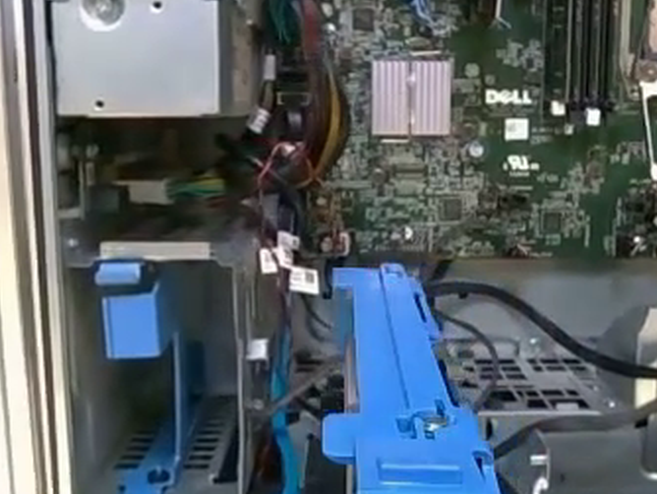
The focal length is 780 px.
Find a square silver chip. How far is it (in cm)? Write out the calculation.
Location: (408, 87)
Edges: (372, 97), (451, 97)
Size in pixels = 451 − 372 = 79 px
Real size ≈ 4.5 cm
Depth = focal length × real size / size in pixels = 780 × 4.5 / 79 = 44.4 cm
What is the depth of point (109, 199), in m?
0.336
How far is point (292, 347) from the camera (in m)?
0.437
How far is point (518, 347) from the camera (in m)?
0.485
